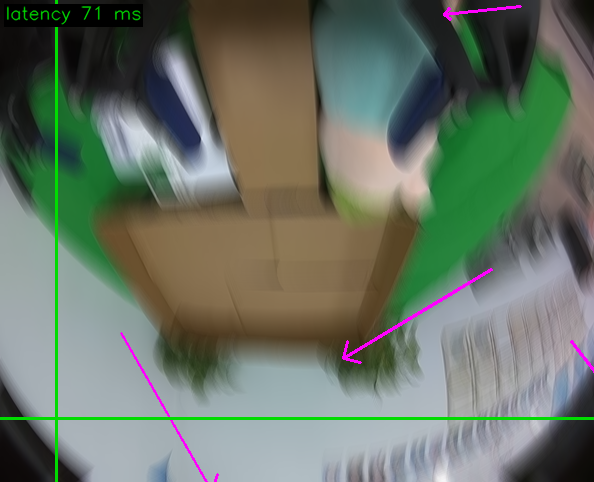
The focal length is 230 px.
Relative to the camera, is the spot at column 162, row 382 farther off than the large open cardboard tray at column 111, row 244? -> yes
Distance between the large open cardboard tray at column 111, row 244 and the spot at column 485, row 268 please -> 161.7 centimeters
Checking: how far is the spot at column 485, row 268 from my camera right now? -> 100.2 centimeters
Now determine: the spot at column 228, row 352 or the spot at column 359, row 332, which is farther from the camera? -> the spot at column 228, row 352
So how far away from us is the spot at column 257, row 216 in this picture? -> 30.8 centimeters
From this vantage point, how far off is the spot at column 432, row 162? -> 26.9 centimeters
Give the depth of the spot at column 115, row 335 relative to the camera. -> 59.3 centimeters
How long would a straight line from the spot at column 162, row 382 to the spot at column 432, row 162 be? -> 136.7 centimeters
